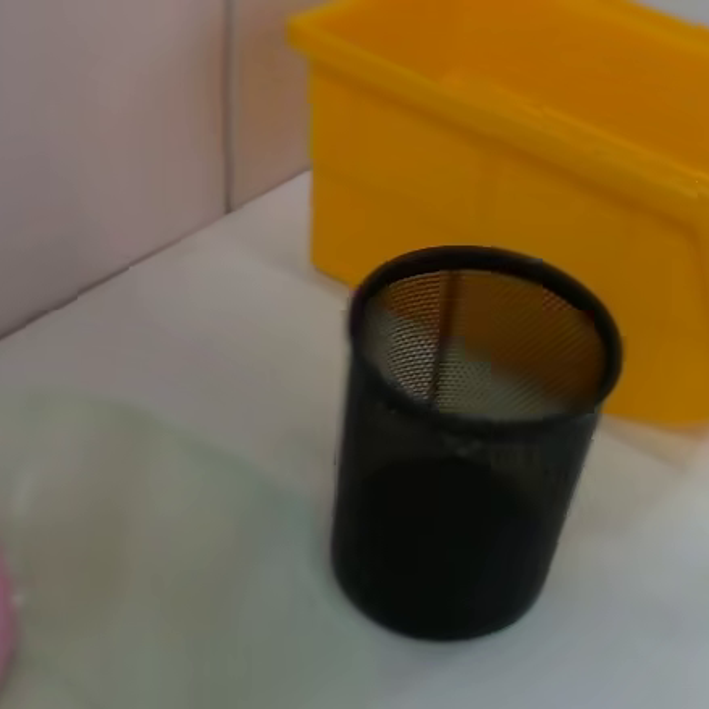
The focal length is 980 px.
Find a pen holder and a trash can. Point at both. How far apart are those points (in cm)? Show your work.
Pen holder: pixel (461, 469), depth ≈ 27.8 cm
Trash can: pixel (451, 541), depth ≈ 29.9 cm
Gap in the image plane ≈ 2.4 cm
Depth gap = 29.9 - 27.8 = 2.1 cm
Straight-line distance = √(gap in the image plane² + depth gap²) = √(2.4² + 2.1²) = 3.2 cm
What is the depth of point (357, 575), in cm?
32.7
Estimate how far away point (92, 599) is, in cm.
31.7
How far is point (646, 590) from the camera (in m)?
0.359
